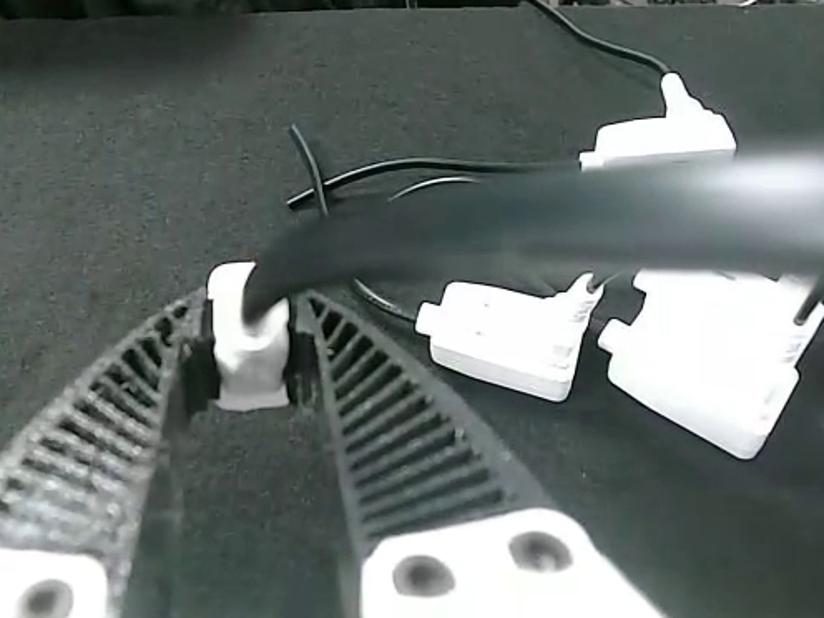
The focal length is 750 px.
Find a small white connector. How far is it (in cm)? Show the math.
Location: (250, 349)
Edge pixels: (215, 339), (288, 332)
Apparent size = √((288 - 215)² + (339 - 332)²) = 73 px
Real size ≈ 1.1 cm
Depth = focal length · real size / apparent size = 750 · 1.1 / 73 = 11.3 cm
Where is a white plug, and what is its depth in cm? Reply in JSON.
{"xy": [715, 344], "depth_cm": 22.5}
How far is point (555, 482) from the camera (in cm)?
23.1
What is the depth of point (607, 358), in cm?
25.5
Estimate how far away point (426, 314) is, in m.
0.265
